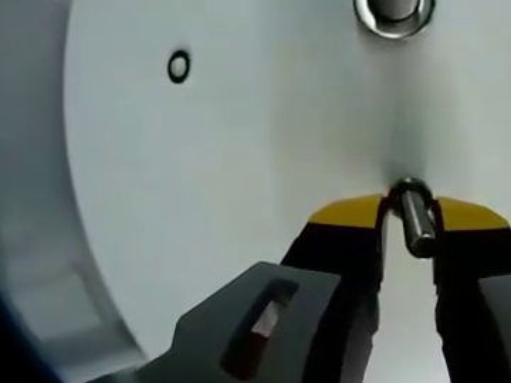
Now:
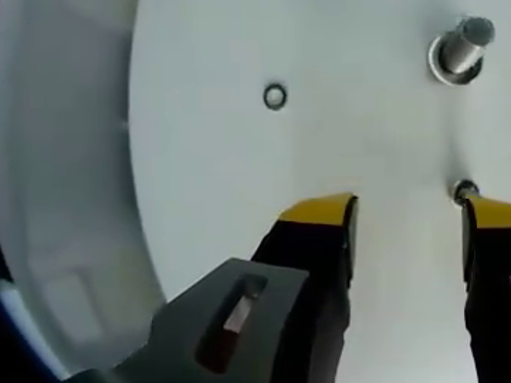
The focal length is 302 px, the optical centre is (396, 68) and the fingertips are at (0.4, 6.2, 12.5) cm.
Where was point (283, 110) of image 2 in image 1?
[187, 82]
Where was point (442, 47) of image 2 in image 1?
out of view
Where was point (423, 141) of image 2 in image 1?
[361, 116]
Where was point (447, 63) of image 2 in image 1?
[381, 7]
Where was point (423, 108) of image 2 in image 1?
[356, 72]
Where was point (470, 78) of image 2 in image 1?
[418, 28]
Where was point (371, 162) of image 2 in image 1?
[298, 144]
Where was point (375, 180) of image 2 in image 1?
[305, 166]
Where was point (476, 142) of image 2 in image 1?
[434, 115]
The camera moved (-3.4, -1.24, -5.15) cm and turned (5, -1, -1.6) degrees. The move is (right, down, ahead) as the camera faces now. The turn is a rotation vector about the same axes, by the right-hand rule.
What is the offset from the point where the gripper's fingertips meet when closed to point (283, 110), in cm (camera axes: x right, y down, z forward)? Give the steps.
Same point in image 1: (187, 82)
Lens distortion: too large to triangulate
Estimated depth ≈ 19.4 cm
Right of the camera ≈ -7.7 cm
Down from the camera ≈ 2.8 cm
Offset = (right, down, depth) - fingertips = (-7.7, 2.8, 19.4) - (0.4, 6.2, 12.5) = (-8.1, -3.4, 6.9) cm
Is that point where the fingertips would close? no
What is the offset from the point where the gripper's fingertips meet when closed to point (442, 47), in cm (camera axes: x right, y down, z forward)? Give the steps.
Same point in image 1: out of view, so can't triangulate
Estimated depth ≈ 18.9 cm
Right of the camera = (x - centre x) × depth / focal length = (442 - 396) × 18.9 / 302 = 2.9 cm
Down from the camera = (y - centre y) × depth / focal length = (47 - 68) × 18.9 / 302 = -1.3 cm
Offset = (right, down, depth) - fingertips = (2.9, -1.3, 18.9) - (0.4, 6.2, 12.5) = (2.5, -7.5, 6.4) cm
Is that point where the fingertips would close? no
